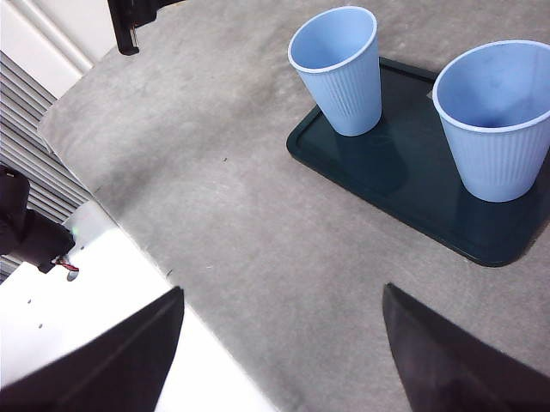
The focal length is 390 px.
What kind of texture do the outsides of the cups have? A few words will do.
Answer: Fine vertical ridges
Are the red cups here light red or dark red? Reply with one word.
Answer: Blue
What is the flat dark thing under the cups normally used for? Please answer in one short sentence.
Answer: It is a tray, normally used for holding or carrying things.
Compare the depth of pixel (351, 266) and pixel (324, 175); which is closer to the camera?
Answer: Pixel (351, 266)
